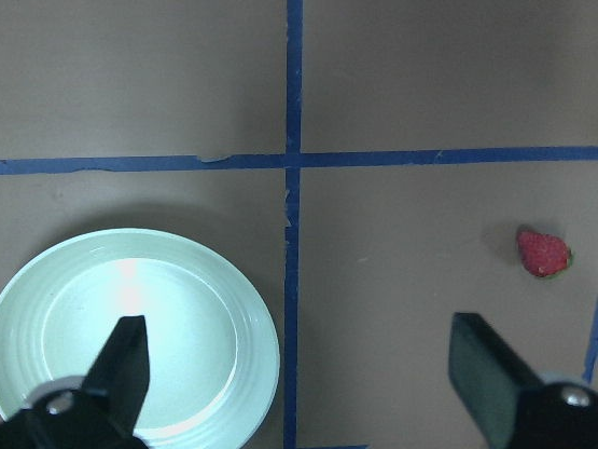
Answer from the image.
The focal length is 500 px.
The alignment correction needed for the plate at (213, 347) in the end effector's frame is 50 mm to the left and 103 mm down.
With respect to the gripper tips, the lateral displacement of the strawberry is 178 mm to the right.
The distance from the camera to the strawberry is 341 mm.
